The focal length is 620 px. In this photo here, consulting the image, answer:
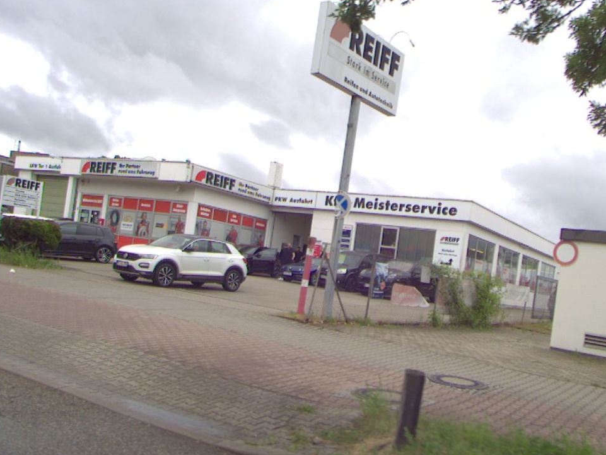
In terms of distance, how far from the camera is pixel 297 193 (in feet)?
111

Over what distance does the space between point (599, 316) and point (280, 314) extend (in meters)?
7.11

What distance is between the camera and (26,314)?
9954 mm

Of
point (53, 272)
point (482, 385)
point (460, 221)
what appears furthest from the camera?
point (460, 221)

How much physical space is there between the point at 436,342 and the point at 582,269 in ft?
13.6

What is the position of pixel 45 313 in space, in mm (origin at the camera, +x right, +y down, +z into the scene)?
(-4116, 1339, 10198)

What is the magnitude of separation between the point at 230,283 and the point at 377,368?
1101cm

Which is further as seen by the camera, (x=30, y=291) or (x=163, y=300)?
(x=163, y=300)

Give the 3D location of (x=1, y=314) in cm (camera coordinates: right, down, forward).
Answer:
(-450, 126, 956)

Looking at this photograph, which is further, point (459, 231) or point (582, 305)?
point (459, 231)

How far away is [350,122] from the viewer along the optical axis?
1379cm

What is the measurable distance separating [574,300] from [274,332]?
7302 millimetres

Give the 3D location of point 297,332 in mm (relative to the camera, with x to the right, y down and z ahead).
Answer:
(-90, 1843, 11232)

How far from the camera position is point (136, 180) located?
104ft

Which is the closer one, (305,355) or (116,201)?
(305,355)

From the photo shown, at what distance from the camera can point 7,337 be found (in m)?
8.12

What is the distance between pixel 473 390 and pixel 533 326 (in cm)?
1370

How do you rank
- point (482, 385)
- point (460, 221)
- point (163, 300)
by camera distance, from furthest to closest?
point (460, 221) → point (163, 300) → point (482, 385)

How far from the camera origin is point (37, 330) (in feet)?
28.5

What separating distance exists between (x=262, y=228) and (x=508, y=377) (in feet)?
86.0

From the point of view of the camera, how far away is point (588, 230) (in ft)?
45.2

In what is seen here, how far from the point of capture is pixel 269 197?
113 feet

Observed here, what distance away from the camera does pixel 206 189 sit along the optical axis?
31041mm
